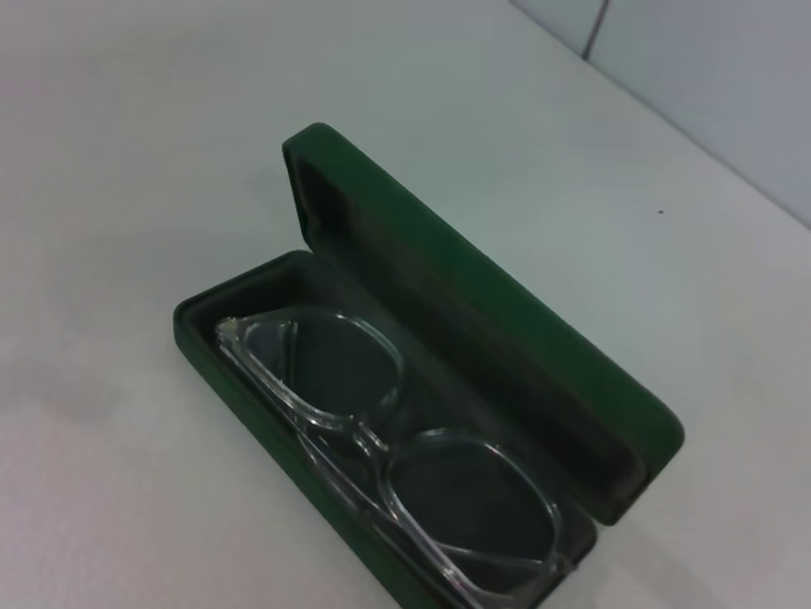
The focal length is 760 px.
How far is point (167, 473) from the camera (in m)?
0.258
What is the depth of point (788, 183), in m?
0.411
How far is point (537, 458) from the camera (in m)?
0.261
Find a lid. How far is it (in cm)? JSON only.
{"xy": [606, 434], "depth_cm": 21.8}
